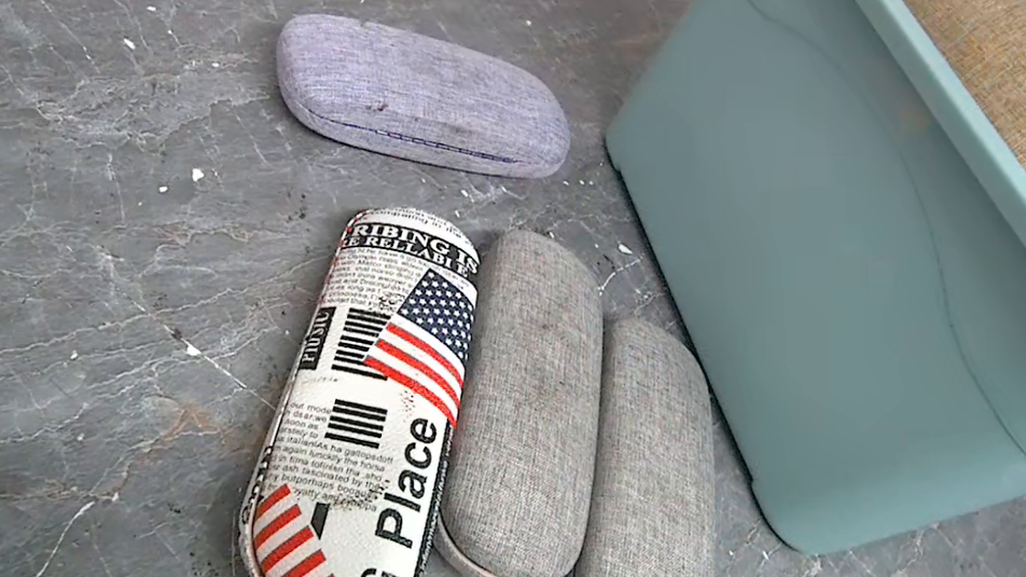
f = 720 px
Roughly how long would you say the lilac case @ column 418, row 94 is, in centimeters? The longest measurement of the lilac case @ column 418, row 94 is around 15.6 centimeters.
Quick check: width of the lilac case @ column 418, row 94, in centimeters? The lilac case @ column 418, row 94 is approximately 6.1 centimeters in width.
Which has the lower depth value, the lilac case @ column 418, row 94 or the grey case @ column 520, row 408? Of the lilac case @ column 418, row 94 and the grey case @ column 520, row 408, the lower depth value goes to the grey case.
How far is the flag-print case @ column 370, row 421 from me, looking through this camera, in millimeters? Seen from the camera, the flag-print case @ column 370, row 421 lies at a depth of 245 millimeters.
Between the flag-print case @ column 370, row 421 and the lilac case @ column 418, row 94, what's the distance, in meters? In the real scene, the flag-print case @ column 370, row 421 and the lilac case @ column 418, row 94 are separated by 0.164 meters, point to point.
